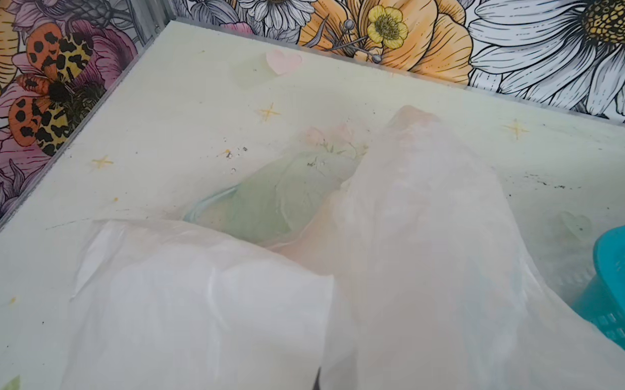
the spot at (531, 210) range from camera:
38 centimeters.
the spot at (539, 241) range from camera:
36 centimeters.
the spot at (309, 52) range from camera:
52 centimeters.
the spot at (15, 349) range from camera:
31 centimeters.
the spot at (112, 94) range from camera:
46 centimeters.
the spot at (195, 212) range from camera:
38 centimeters.
